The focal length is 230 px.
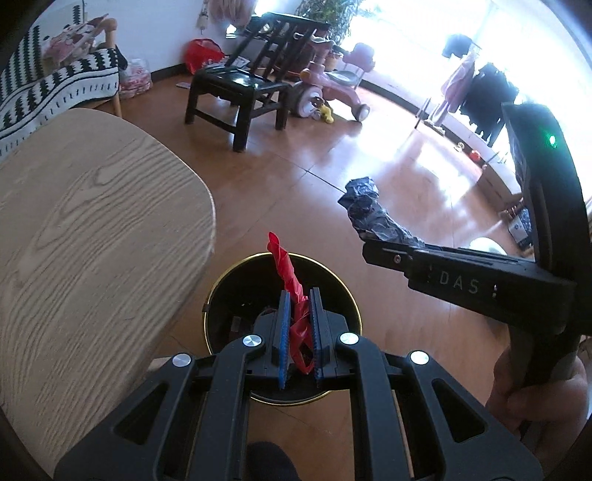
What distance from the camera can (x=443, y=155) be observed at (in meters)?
1.735

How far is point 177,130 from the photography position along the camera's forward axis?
3.003 ft

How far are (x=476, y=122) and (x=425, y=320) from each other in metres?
2.122

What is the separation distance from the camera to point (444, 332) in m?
0.651

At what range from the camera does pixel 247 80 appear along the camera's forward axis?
813mm

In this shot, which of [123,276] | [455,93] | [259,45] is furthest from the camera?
[259,45]

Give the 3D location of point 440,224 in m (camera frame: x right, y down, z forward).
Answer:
(0.753, -0.079, 1.025)

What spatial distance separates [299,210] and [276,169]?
0.753ft

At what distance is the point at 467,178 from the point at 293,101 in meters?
1.724

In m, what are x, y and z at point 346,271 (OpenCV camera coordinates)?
(0.154, 0.101, 0.697)

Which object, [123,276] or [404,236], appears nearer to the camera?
[123,276]

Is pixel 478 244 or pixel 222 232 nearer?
pixel 222 232

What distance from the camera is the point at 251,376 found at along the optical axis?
0.062m

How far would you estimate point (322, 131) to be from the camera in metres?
1.217

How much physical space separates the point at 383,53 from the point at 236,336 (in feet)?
10.707

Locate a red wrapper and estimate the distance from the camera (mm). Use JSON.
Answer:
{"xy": [287, 266], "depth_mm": 133}

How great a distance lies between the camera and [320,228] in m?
0.773

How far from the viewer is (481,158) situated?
213.6cm
